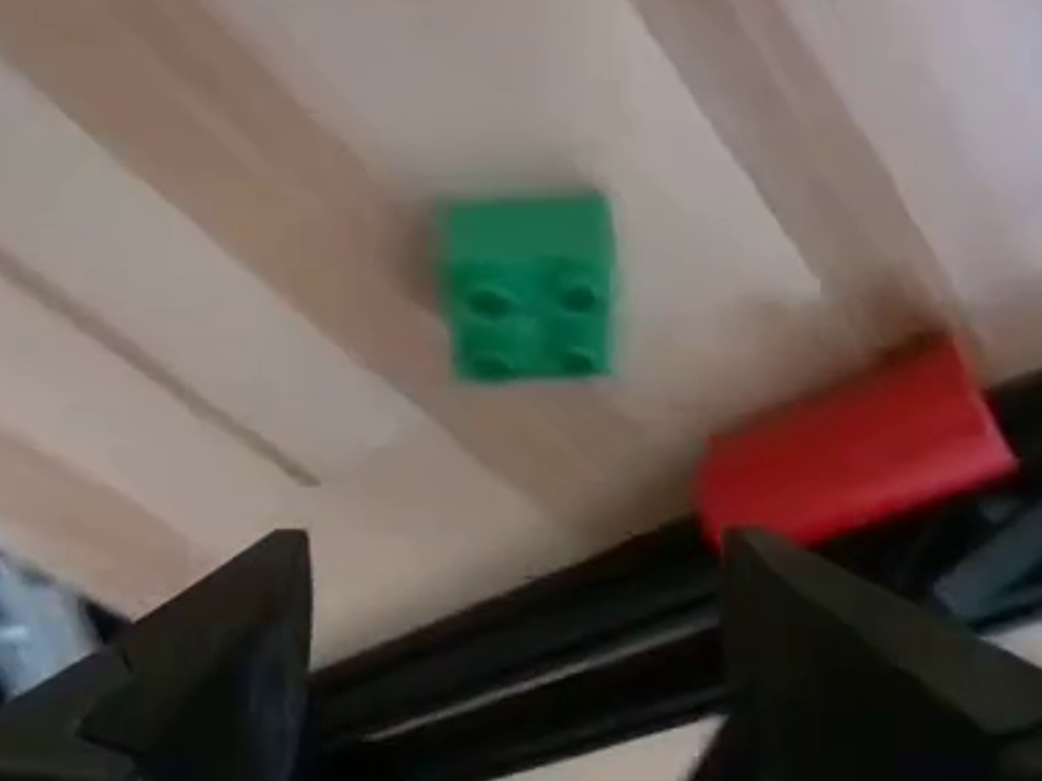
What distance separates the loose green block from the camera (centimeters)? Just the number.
17.2
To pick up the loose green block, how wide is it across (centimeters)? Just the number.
3.3
